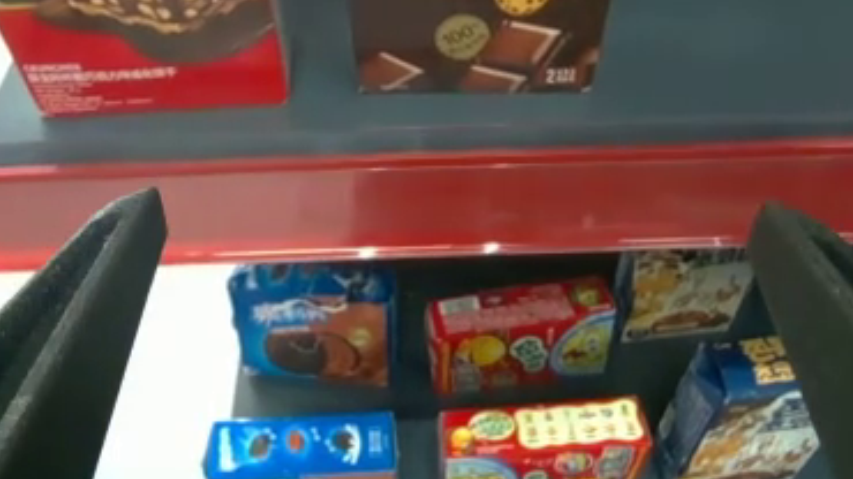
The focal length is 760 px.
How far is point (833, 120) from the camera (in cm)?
24.9
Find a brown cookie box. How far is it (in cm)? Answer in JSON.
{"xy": [450, 35], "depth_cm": 24.3}
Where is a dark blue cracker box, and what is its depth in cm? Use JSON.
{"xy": [300, 470], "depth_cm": 48.3}
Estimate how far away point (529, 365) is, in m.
0.577
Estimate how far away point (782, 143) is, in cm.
25.0
